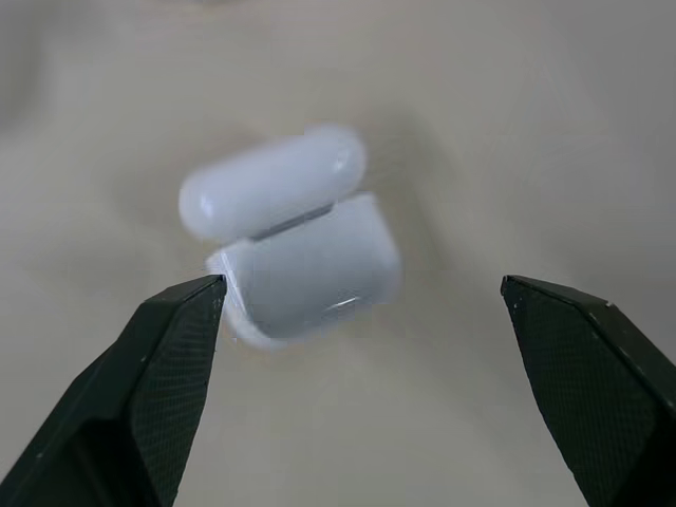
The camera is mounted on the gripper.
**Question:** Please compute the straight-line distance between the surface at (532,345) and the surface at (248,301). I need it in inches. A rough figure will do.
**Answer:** 3 inches

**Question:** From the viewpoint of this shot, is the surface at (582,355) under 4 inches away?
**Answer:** Yes

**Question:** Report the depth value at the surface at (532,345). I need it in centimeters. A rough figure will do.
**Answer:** 9 centimeters

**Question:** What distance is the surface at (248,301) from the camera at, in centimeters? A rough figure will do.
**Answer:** 12 centimeters

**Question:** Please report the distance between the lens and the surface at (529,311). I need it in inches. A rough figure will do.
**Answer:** 4 inches

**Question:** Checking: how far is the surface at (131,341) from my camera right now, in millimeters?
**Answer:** 65 millimeters

